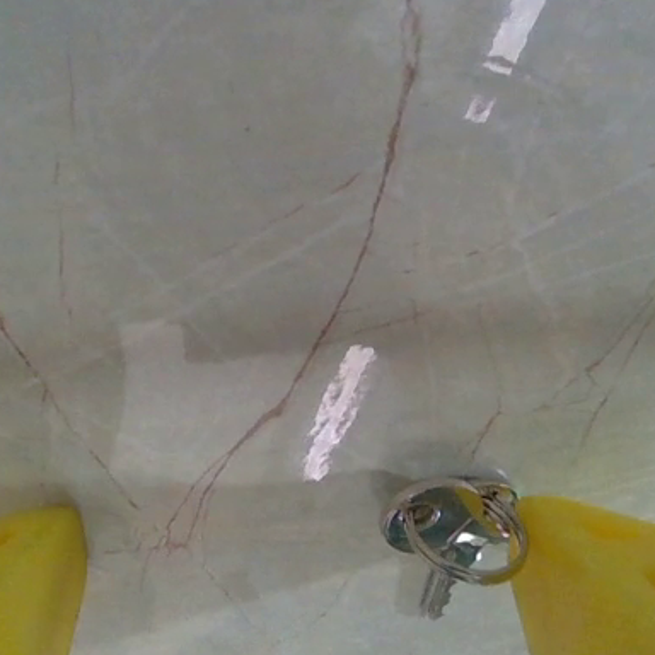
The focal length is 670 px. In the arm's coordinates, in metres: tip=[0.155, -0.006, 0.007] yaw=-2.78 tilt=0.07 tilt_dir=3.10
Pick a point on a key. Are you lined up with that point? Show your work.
Key: pixel (454, 533)
Where the gripper would land: (293, 521)
Gap right in the image: about 0.023 m
Gap up in the image: about -0.002 m
Image right, in the arm's axes = (cos(yaw), sin(yaw)) = (cos(-2.78), sin(-2.78)) = (-0.935, -0.354)
Image up, in the arm's axes = (-sin(yaw), cos(yaw)) = (0.354, -0.935)
Move = gap right * image right + gap up * image up = 0.023 * (-0.935, -0.354) + (-0.002) * (0.354, -0.935) = (-0.022, -0.006) m
Goal = tip + move = (0.155, -0.006) + (-0.022, -0.006) = (0.133, -0.012) m
Length of the move = sqrt((-0.022)^2 + (-0.006)^2) = 0.023 m
Lined up (within 0.02 m)? 0.023 >= 0.02, so no
